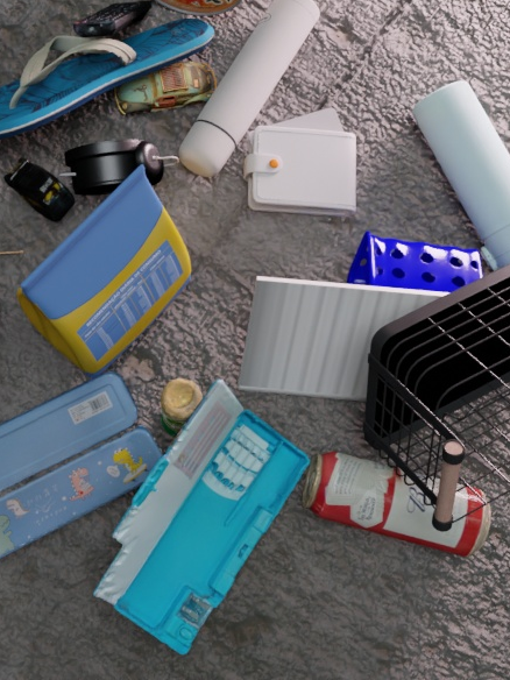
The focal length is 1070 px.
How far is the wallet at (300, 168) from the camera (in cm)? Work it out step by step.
Edge pixels: (244, 161), (357, 161)
Real span: about 12.0 cm
Span in the image = 357 - 244 = 113 px
Depth = focal length * real span / span in the image = 1070 * 12.0 / 113 = 113.6 cm
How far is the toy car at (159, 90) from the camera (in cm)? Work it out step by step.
Edge pixels: (113, 97), (215, 76)
Real span: about 11.3 cm
Span in the image = sqrt((215 - 113)^2 + (97 - 76)^2) = 104 px
Depth = focal length * real span / span in the image = 1070 * 11.3 / 104 = 116.3 cm
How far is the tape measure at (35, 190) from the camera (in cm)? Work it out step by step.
Edge pixels: (16, 166), (67, 213)
Real span: about 7.3 cm
Span in the image = sqrt((67 - 16)^2 + (213 - 166)^2) = 69 px
Depth = focal length * real span / span in the image = 1070 * 7.3 / 69 = 113.2 cm
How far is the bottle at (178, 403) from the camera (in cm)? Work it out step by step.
Edge pixels: (196, 382), (163, 428)
Real span: about 5.5 cm
Span in the image = sqrt((196 - 163)^2 + (428 - 382)^2) = 57 px
Depth = focal length * real span / span in the image = 1070 * 5.5 / 57 = 103.2 cm
